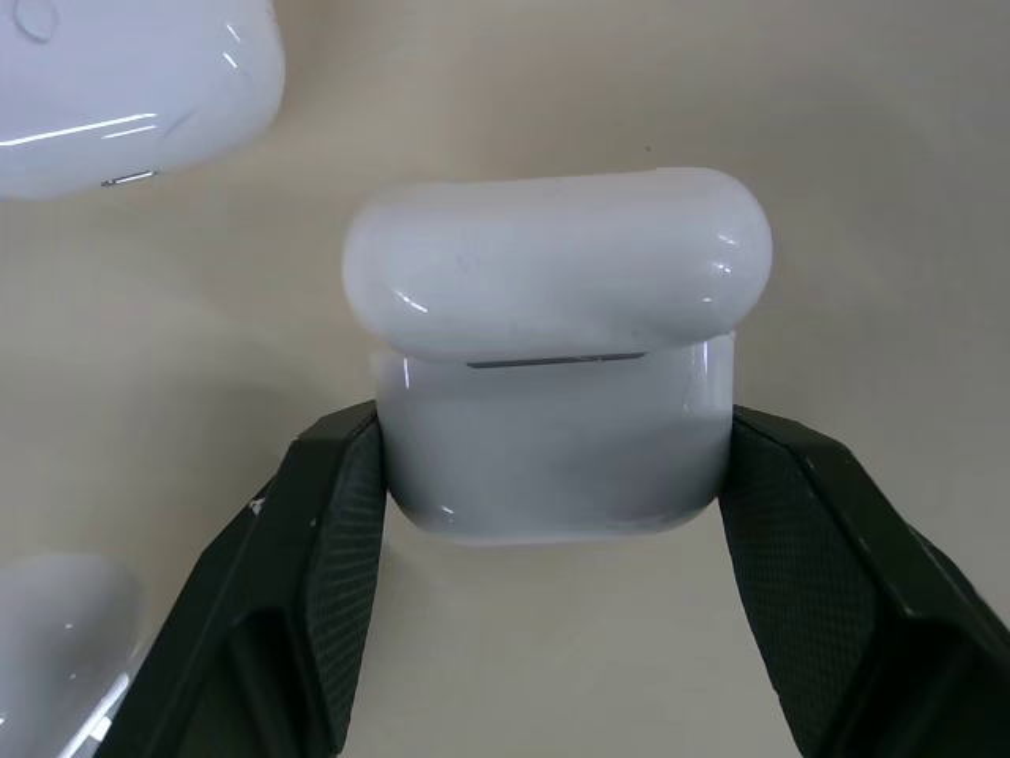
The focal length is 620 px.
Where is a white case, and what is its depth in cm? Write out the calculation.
Location: (554, 371)
Edge pixels: (552, 179), (575, 538)
Size in the image = sqrt((575 - 552)^2 + (538 - 179)^2) = 360 px
True size ≈ 4.8 cm
Distance = focal length * true size / size in the image = 620 * 4.8 / 360 = 8.3 cm
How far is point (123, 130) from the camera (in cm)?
8.6
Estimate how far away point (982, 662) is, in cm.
5.6
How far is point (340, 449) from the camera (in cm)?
7.7
